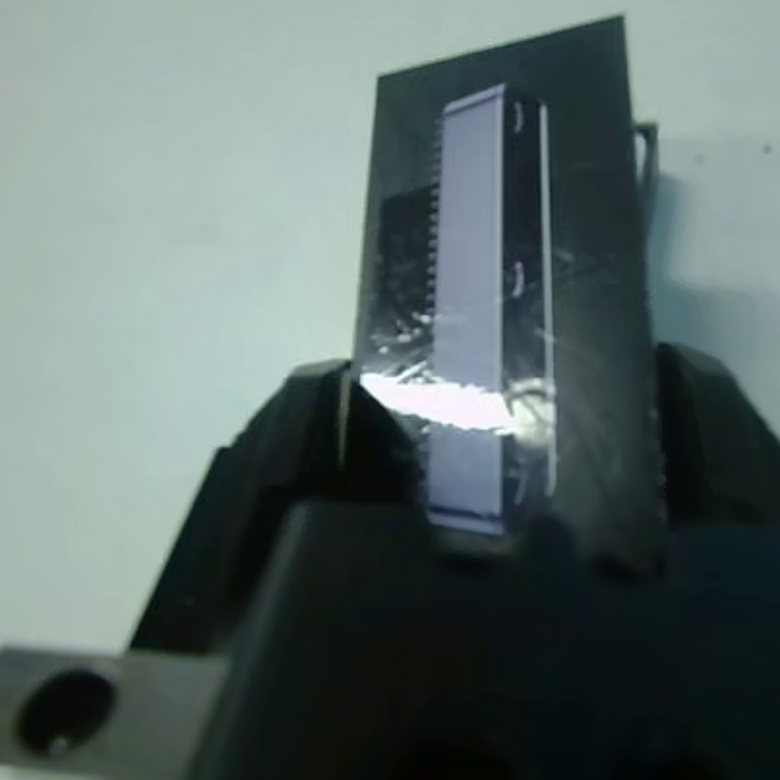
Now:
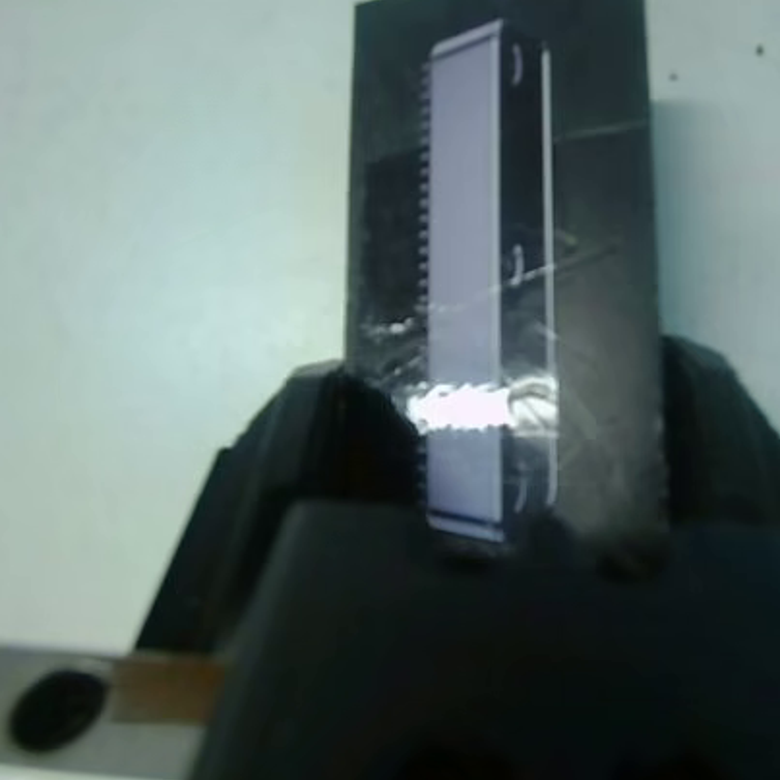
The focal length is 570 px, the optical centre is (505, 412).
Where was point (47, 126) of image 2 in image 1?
[296, 164]
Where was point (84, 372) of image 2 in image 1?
[268, 312]
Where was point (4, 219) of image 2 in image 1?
[254, 214]
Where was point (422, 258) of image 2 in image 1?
moved
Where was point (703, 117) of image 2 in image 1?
[718, 207]
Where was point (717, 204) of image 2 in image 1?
[715, 266]
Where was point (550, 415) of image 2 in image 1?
moved
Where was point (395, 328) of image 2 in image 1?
moved
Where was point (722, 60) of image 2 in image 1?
[740, 172]
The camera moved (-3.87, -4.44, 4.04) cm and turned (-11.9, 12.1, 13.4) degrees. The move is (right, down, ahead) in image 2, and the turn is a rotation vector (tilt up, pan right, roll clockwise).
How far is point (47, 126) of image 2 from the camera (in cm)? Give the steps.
Same point in image 1: (296, 164)
Lens distortion: too large to triangulate
Depth by eye: about 15.5 cm
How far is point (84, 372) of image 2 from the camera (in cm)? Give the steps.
Same point in image 1: (268, 312)
Lens distortion: small
With the camera's turn undone = (268, 312) rotated by (11.9, -12.1, -13.4) degrees = (56, 248)
Disparity in y = 248 - 372 = -124 px
Pixels from centre = 248 - 412 = -164 px
Depth = (focal length * move down - pixels from centre * move ahead) / disparity = (570 * (-4.44) - (-164) * 4.04) / (-124) = (-2530.8 - (-662.56)) / (-124) = -1868.24 / (-124) = 15.1 cm
